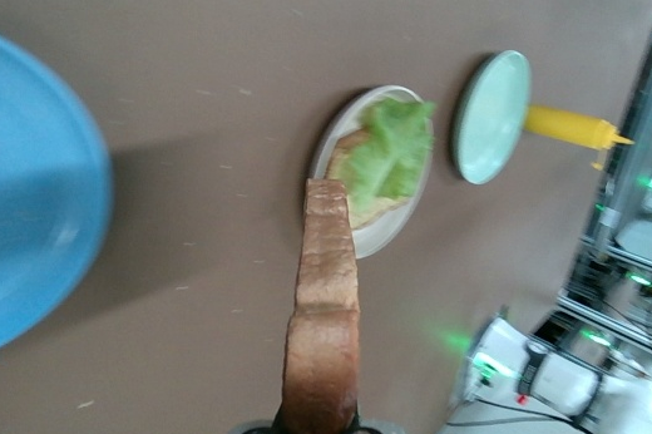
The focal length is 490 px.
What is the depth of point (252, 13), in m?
0.377
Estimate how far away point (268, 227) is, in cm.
47.7
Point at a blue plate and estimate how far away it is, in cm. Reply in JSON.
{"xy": [494, 100], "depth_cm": 73.9}
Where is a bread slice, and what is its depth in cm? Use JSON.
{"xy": [321, 351], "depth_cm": 12.1}
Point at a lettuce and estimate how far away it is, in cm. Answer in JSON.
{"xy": [386, 166], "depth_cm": 51.7}
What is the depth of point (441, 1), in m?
0.558
